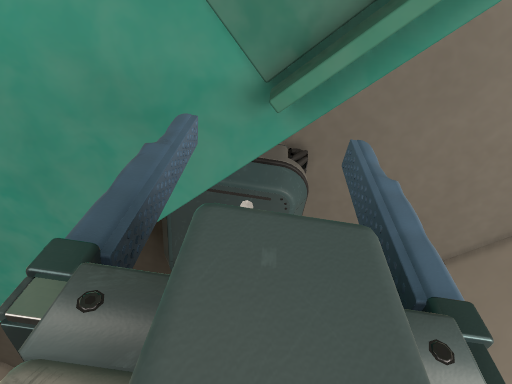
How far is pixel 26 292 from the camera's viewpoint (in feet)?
0.216

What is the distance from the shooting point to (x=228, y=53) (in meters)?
0.233

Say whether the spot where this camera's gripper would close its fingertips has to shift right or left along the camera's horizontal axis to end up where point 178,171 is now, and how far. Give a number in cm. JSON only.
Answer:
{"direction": "left", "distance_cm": 4.3}

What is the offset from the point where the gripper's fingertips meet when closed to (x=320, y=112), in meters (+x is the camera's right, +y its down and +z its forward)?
(0.045, -0.039, 0.088)

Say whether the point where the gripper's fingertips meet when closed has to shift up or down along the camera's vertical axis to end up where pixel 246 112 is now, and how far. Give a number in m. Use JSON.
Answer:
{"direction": "up", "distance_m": 0.040}

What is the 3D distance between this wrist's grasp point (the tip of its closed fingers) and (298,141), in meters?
0.933

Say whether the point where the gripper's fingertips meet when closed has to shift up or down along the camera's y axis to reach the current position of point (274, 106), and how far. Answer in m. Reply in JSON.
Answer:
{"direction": "up", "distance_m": 0.035}

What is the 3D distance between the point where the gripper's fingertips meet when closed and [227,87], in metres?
0.105

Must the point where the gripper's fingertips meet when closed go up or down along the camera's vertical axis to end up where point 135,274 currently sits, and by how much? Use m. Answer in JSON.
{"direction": "down", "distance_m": 0.045}

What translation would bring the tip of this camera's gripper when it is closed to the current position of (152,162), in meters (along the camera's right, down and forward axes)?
(-0.048, 0.016, -0.050)

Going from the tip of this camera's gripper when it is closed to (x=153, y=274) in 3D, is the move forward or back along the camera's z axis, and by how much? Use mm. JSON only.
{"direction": "back", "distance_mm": 102}

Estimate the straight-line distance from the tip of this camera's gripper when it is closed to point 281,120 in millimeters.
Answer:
101

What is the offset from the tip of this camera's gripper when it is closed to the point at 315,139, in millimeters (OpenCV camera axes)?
(200, -156, 900)

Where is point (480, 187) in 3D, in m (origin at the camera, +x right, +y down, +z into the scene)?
(0.830, -0.017, 1.125)

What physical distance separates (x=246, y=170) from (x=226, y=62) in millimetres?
670

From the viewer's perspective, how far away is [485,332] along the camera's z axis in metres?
0.073

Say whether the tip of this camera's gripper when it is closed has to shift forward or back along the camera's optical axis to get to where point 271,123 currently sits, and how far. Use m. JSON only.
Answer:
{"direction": "forward", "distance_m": 0.097}

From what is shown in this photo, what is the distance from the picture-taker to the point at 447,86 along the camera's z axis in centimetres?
93.1

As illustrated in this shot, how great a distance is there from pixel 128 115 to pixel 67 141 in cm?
7.2

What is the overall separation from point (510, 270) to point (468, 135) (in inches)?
22.52
